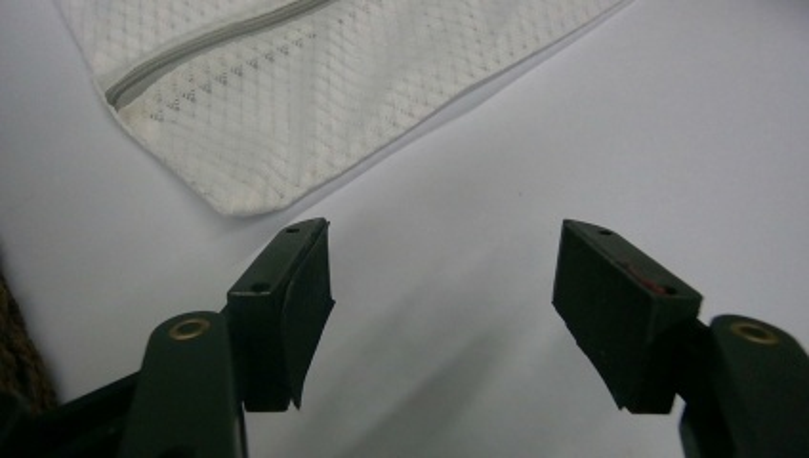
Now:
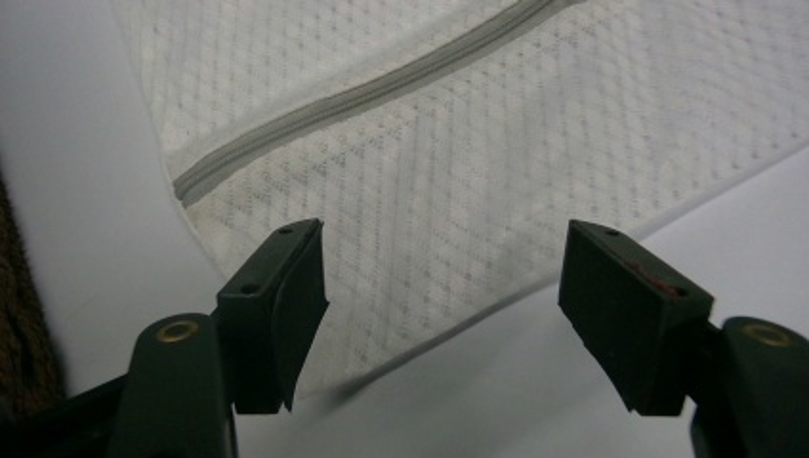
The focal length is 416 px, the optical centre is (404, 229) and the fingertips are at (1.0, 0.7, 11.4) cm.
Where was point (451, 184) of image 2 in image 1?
[345, 71]
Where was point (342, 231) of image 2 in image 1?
[260, 115]
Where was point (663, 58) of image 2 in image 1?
out of view
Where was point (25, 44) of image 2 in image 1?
out of view
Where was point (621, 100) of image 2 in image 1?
[466, 1]
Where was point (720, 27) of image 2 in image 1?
out of view
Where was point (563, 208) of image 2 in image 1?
[431, 72]
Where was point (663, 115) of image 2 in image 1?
[496, 7]
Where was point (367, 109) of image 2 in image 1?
[273, 28]
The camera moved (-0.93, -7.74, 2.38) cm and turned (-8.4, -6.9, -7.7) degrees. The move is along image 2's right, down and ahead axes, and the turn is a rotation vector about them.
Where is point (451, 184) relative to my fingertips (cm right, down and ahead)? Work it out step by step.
In image 1: (345, 71)
Lens distortion: small
Corrected for the turn = (345, 71) rotated by (8.4, 6.9, 7.7) degrees = (420, -6)
Disparity in y = -6 - 184 = -190 px
Pixels from centre = -6 - 229 = -235 px
Depth = (focal length · move down - pixels from centre · move ahead) / disparity = (416 · (-7.74) - (-235) · 2.38) / (-190) = (-3219.84 - (-559.3)) / (-190) = -2660.54 / (-190) = 14.0 cm
Right of the camera = (x - centre x) · depth / focal length = (451 - 404) · 14.0 / 416 = 1.6 cm
Down from the camera = (y - centre y) · depth / focal length = (184 - 229) · 14.0 / 416 = -1.5 cm
Offset = (right, down, depth) - fingertips = (1.6, -1.5, 14.0) - (1.0, 0.7, 11.4) = (0.6, -2.2, 2.6) cm
Between the fingers? no
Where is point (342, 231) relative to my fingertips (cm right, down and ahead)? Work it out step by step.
In image 1: (260, 115)
Lens distortion: small
Corrected for the turn = (260, 115) rotated by (8.4, 6.9, 7.7) degrees = (329, 35)
Disparity in y = 35 - 231 = -196 px
Pixels from centre = 35 - 229 = -194 px
Depth = (focal length · move down - pixels from centre · move ahead) / disparity = (416 · (-7.74) - (-194) · 2.38) / (-196) = (-3219.84 - (-461.72)) / (-196) = -2758.12 / (-196) = 14.1 cm
Right of the camera = (x - centre x) · depth / focal length = (342 - 404) · 14.1 / 416 = -2.1 cm
Down from the camera = (y - centre y) · depth / focal length = (231 - 229) · 14.1 / 416 = 0.1 cm
Offset = (right, down, depth) - fingertips = (-2.1, 0.1, 14.1) - (1.0, 0.7, 11.4) = (-3.1, -0.6, 2.7) cm
Between the fingers? no
